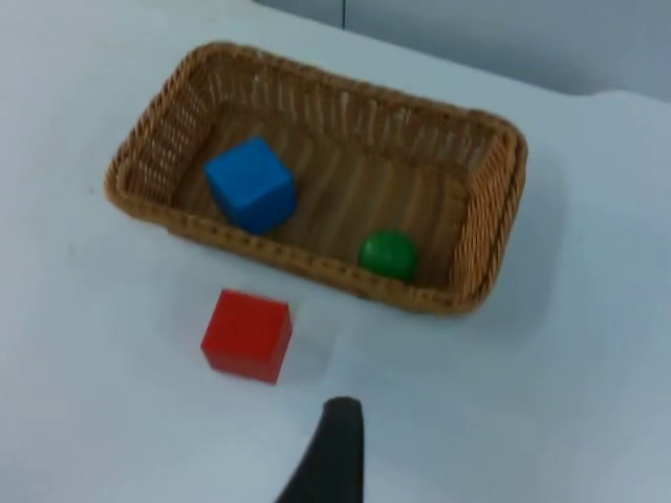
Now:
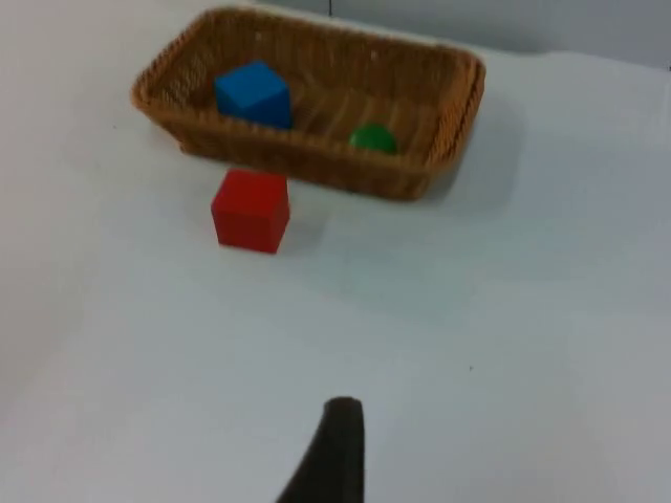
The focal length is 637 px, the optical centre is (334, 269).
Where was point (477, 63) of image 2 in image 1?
[518, 143]
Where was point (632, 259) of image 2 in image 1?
out of view
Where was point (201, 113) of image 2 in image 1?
[189, 218]
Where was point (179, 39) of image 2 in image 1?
[162, 94]
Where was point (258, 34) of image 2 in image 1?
[257, 75]
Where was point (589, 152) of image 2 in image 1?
[639, 244]
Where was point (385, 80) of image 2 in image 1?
[406, 142]
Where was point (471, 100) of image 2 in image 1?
[508, 198]
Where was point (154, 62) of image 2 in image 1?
[133, 134]
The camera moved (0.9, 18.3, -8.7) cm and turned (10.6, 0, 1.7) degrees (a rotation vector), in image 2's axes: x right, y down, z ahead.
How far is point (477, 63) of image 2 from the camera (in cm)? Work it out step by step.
Same point in image 1: (518, 143)
Lens distortion: small
With the camera's turn undone = (518, 143) rotated by (-10.6, 0, -1.7) degrees = (512, 257)
Disparity in y = 257 − 63 = 194 px
Pixels from centre = 257 − 269 = -12 px
Depth = (focal length × move down − pixels from centre × move ahead) ÷ disparity = (637 × 18.3 − (-12) × (-8.7)) ÷ 194 = (11657.1 − 104.4) ÷ 194 = 11552.7 ÷ 194 = 59.6 cm
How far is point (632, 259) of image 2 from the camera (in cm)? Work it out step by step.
Same point in image 1: out of view, so can't triangulate
Depth by eye ≈ 53.0 cm
